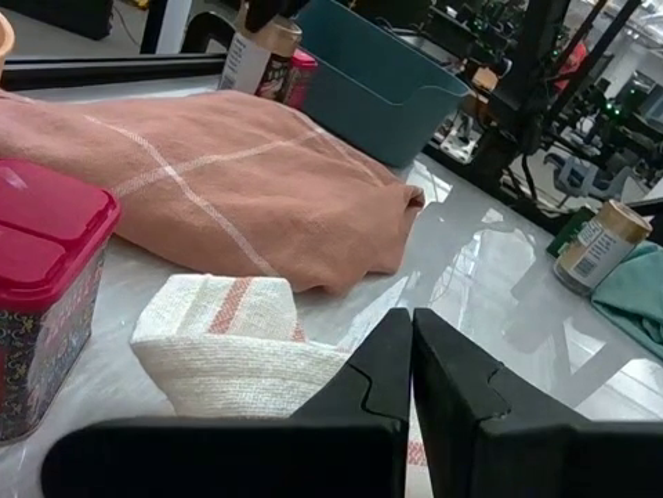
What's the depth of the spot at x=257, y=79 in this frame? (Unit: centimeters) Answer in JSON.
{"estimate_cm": 44.0}

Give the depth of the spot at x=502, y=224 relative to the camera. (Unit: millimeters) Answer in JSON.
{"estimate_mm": 626}

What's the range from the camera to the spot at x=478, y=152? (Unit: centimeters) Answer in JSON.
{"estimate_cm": 69.7}

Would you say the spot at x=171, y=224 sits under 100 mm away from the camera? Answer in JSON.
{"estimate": false}

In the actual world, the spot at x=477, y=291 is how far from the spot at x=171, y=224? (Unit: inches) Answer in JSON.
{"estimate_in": 12.0}

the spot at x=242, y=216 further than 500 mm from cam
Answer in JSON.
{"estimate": false}

